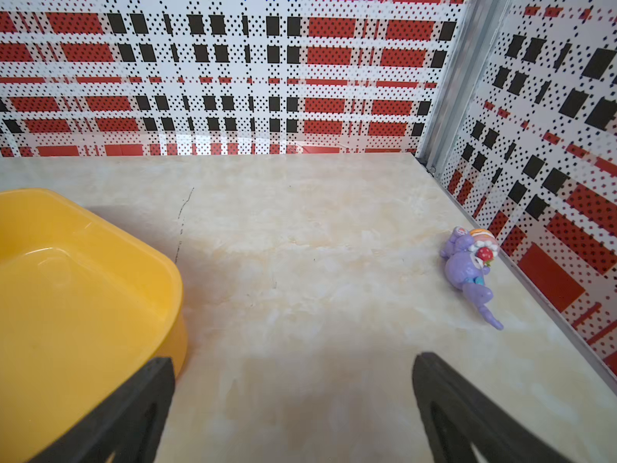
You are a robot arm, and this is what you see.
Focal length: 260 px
Check whether the distance from the camera to the spot at x=146, y=439 is below 20 cm. (yes/no)

yes

Could you figure out which of the spot at x=562, y=202 and the spot at x=182, y=162 is farther away?

spot at x=182, y=162

What's the camera's distance to the spot at x=583, y=42 in cm? Number only.

27.6

Who is nearer to the camera, the spot at x=212, y=96 or the spot at x=264, y=431?

spot at x=264, y=431

What's the range from the camera to the spot at x=164, y=19 in cm? Number only.

35.0

